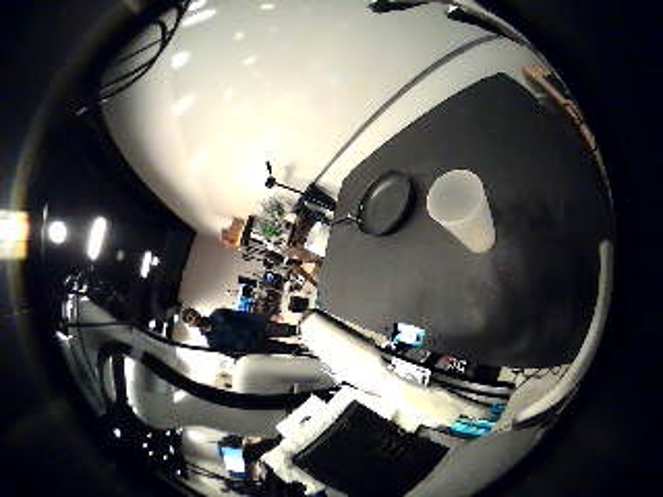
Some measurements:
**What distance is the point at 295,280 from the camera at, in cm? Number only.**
373.3

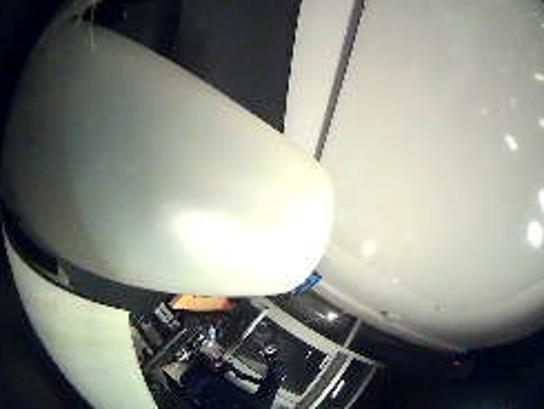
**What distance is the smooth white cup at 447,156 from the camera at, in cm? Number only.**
24.8

